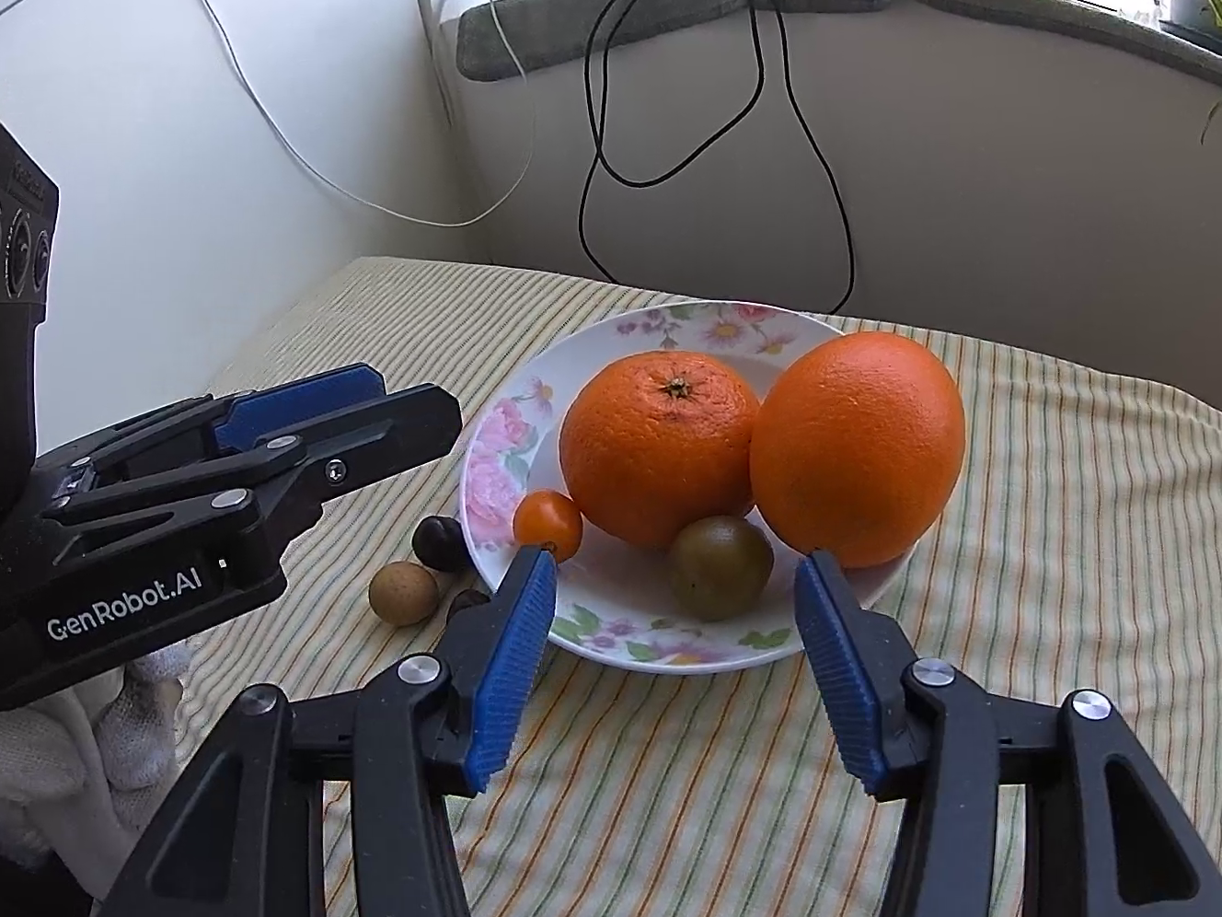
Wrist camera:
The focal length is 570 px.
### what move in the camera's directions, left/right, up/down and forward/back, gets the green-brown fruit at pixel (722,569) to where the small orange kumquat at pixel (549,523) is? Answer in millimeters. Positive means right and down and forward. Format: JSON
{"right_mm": -54, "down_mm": -10, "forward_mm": 17}

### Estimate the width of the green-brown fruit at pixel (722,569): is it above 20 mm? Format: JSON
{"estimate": true}

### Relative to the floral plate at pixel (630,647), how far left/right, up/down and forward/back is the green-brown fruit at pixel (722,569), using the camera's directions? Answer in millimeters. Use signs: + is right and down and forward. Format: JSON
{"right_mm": 26, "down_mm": -22, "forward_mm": 6}

